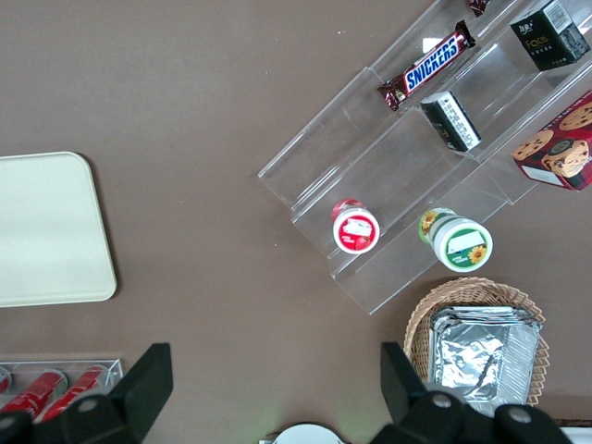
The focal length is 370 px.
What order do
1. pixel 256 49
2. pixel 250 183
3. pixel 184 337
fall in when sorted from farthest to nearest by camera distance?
pixel 184 337, pixel 250 183, pixel 256 49

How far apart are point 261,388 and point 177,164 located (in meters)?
0.442

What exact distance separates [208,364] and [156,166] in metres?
0.376

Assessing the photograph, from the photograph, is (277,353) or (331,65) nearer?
(331,65)

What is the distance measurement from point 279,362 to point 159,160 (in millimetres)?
416

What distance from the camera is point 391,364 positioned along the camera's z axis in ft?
0.401

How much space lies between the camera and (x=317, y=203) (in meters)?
0.581

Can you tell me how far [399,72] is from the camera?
54.2 cm

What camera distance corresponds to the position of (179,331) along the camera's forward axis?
671 millimetres

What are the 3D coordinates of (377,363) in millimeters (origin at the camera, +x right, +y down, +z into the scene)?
(139, 265, 674)

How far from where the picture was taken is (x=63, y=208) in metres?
0.616

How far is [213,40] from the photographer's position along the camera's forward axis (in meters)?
0.541

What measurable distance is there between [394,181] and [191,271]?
377 mm

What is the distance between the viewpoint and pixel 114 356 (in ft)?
2.275

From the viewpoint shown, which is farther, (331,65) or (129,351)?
(129,351)

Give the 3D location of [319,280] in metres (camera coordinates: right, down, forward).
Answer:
(0.031, 0.107, 0.637)

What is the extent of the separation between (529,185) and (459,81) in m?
0.186

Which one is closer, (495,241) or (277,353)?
(495,241)

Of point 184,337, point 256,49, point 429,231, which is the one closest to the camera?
point 429,231

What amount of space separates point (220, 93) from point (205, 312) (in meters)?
0.376

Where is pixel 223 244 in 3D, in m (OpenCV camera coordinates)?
(-0.133, 0.043, 0.625)

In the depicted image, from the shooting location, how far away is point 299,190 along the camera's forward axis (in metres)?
0.595

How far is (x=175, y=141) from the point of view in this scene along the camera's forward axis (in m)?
0.582
